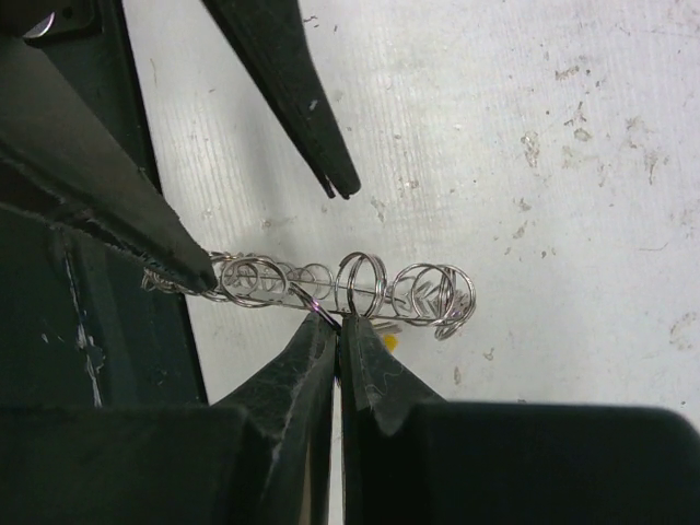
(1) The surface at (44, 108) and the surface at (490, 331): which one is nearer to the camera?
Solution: the surface at (44, 108)
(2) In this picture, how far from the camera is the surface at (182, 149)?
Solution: 0.287 metres
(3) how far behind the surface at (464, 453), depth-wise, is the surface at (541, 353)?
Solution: 0.266 metres
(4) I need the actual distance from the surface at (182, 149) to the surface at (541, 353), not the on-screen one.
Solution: 0.256 metres
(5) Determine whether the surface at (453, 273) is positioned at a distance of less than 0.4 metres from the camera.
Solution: yes
